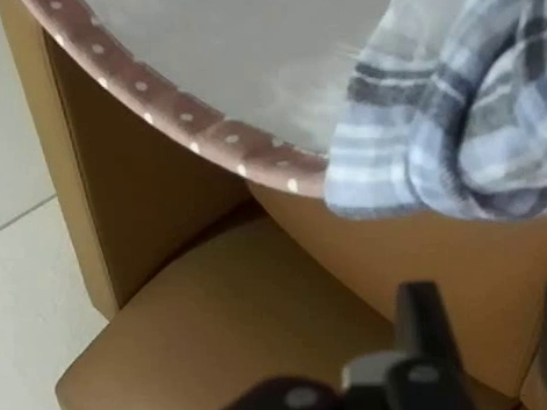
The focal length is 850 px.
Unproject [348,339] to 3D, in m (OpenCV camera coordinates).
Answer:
(0.115, 0.205, 1.277)

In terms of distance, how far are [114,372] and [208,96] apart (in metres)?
1.092

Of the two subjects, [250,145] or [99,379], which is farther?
[99,379]

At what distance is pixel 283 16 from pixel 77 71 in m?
0.744

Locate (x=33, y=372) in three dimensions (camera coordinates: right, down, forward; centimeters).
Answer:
(-42.9, 30.2, 155.4)

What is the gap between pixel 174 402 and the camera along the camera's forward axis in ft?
4.214

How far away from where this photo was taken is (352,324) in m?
1.292

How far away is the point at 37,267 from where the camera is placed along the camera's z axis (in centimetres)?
171.4

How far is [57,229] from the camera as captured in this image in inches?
70.26

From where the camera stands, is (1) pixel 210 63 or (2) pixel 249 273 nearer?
(1) pixel 210 63

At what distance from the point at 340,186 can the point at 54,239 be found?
160.2cm

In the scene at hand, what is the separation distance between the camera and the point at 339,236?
1.249 meters

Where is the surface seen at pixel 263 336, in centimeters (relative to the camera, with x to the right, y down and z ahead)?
(-1.5, 20.1, 129.6)

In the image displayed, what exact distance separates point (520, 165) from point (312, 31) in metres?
0.185

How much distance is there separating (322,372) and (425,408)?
1157mm

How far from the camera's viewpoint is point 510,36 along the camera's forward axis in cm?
17.5

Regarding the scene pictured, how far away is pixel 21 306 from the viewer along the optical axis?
1652 mm

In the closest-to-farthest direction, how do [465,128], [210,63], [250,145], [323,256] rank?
[465,128], [250,145], [210,63], [323,256]

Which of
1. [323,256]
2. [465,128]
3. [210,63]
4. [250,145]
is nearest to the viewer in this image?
[465,128]

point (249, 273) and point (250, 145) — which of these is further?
point (249, 273)

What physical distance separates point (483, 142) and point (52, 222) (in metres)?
1.683

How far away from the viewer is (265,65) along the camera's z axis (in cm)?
33.6

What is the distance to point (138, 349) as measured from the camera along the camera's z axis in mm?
1345
